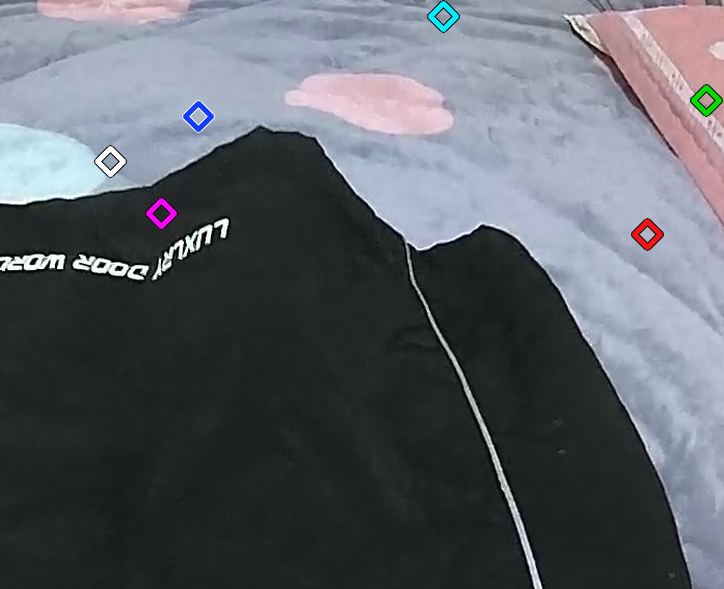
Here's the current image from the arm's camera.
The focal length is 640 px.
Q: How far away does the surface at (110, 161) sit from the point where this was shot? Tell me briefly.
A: The depth at the surface at (110, 161) is 44 centimetres.
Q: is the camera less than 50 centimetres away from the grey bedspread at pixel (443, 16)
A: nope
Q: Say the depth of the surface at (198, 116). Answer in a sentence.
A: From where the picture was taken, the surface at (198, 116) is about 50 centimetres away.
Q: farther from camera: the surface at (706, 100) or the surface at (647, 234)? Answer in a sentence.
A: Between the surface at (647, 234) and the surface at (706, 100), the one that lies farther from the camera is the surface at (706, 100).
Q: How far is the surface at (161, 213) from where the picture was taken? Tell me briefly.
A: The surface at (161, 213) sits 21 centimetres from the camera.
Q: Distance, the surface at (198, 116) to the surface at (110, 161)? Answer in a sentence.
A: The real-world distance between the surface at (198, 116) and the surface at (110, 161) is approximately 9 centimetres.
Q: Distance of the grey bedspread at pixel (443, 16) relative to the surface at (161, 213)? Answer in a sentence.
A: Measured point to point, the surface at (161, 213) and the grey bedspread at pixel (443, 16) are 69 centimetres apart.
